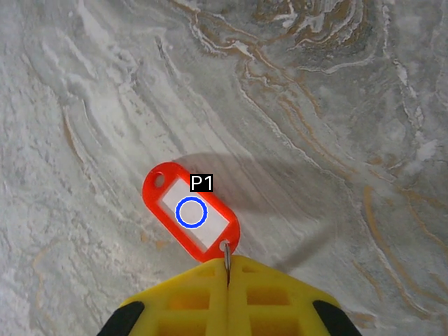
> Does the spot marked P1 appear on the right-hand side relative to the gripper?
Nope
